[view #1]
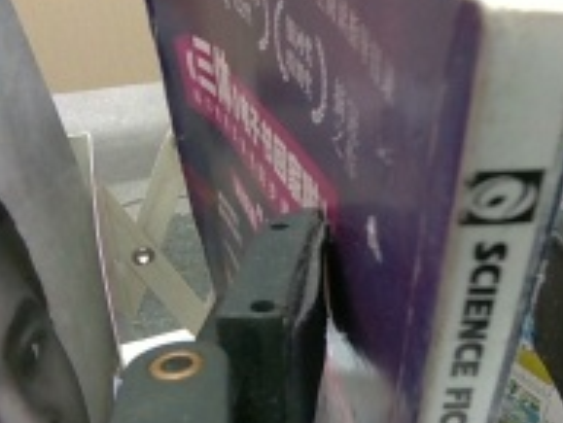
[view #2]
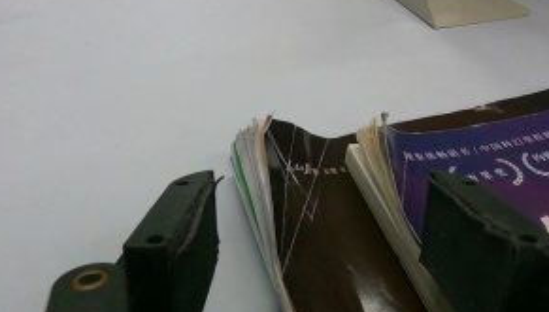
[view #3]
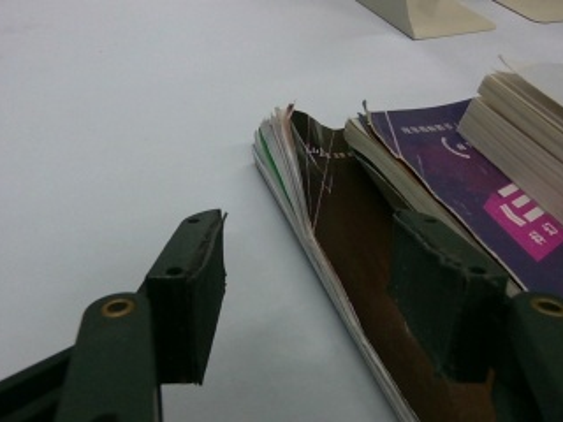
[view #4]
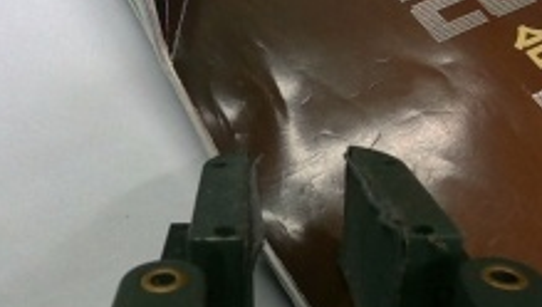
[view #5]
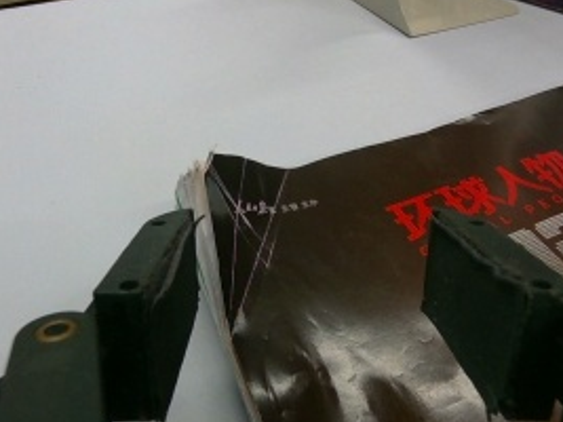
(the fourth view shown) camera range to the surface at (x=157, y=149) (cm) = 12
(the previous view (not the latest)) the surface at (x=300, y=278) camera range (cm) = 10
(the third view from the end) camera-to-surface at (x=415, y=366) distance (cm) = 11
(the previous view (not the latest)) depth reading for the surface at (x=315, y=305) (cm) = 10
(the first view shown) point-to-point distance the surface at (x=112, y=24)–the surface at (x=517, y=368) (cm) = 135
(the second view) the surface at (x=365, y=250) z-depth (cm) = 13
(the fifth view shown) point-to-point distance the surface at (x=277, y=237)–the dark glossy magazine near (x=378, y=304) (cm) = 4
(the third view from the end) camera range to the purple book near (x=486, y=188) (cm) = 14
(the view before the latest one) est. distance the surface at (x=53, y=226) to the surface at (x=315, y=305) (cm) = 6
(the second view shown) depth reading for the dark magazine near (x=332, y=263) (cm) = 13
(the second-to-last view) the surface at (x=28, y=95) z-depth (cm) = 13
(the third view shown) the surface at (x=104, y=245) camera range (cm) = 15
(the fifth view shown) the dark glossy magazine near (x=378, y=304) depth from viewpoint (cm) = 13
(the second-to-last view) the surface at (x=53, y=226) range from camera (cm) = 11
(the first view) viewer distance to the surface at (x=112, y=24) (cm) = 141
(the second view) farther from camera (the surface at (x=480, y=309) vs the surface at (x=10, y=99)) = surface at (x=10, y=99)
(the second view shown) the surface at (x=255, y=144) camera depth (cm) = 14
